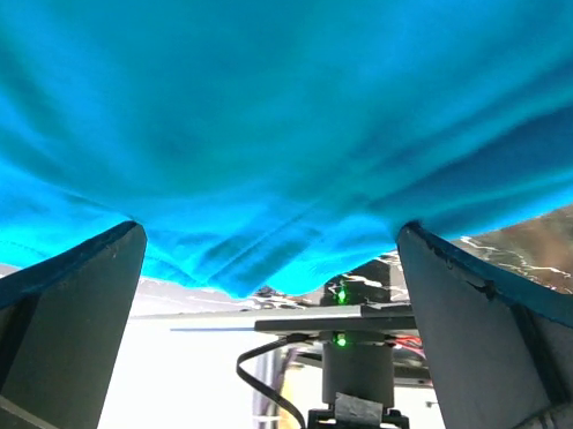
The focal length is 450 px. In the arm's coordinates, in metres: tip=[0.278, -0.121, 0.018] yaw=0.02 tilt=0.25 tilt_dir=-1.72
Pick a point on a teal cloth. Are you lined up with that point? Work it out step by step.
Teal cloth: at (168, 93)
Spot straight below the gripper: (271, 213)
Offset right in the image ~ -0.025 m
Offset up in the image ~ 0.057 m
Image right, in the arm's axes = (cos(yaw), sin(yaw)) = (cos(0.02), sin(0.02)) = (1.000, 0.020)
Image up, in the arm's axes = (-sin(yaw), cos(yaw)) = (-0.020, 1.000)
Move = offset right * image right + offset up * image up = -0.025 * (1.000, 0.020) + 0.057 * (-0.020, 1.000) = (-0.026, 0.057) m
New position = tip + move = (0.278, -0.121) + (-0.026, 0.057) = (0.252, -0.064) m
Distance to move = sqrt((-0.026)**2 + 0.057**2) = 0.063 m
Lined up (within 0.02 m)? 0.063 >= 0.02, so no
